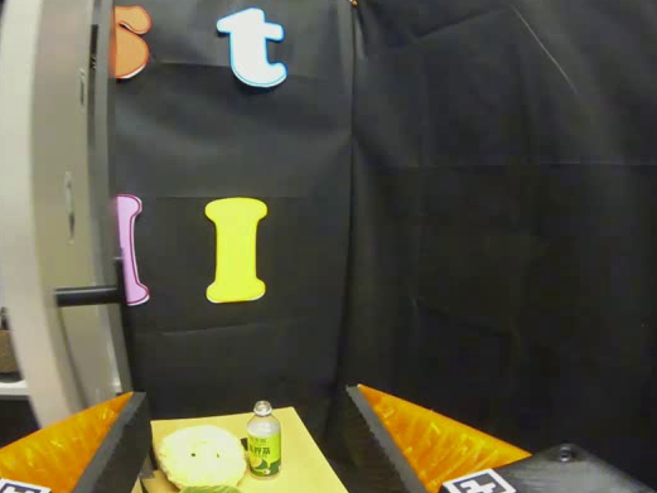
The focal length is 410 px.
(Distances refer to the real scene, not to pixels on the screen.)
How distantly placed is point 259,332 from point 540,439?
76.3 cm

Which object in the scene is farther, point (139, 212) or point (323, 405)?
point (323, 405)

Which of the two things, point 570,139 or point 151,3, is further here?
point 151,3

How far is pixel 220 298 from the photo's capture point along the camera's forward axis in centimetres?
101.7

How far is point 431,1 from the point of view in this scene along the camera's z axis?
2.505 feet

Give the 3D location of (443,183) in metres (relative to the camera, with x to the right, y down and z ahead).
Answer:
(0.248, -0.148, 0.847)

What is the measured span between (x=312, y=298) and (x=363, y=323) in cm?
16.0

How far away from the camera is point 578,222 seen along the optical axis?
23.78 inches

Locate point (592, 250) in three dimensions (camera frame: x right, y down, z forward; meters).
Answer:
(0.443, 0.015, 0.585)

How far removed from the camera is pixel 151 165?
2.968 ft

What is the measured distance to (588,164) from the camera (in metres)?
0.573

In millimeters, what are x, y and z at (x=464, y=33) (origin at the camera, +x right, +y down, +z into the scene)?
(308, -490, 720)

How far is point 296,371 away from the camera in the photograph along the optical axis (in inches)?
44.26

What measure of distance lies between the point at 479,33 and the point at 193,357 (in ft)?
3.636

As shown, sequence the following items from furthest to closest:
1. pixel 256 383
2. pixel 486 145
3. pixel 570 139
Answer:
pixel 256 383
pixel 486 145
pixel 570 139

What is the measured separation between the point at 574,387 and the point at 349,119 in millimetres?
904

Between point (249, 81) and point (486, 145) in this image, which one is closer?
point (486, 145)

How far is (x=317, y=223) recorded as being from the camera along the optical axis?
1.074 m

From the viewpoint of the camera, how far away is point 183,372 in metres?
1.011

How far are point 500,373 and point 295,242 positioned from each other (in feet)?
2.029

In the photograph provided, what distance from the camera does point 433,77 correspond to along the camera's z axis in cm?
81.9

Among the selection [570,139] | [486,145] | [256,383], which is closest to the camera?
[570,139]

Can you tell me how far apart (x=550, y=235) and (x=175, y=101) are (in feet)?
2.904
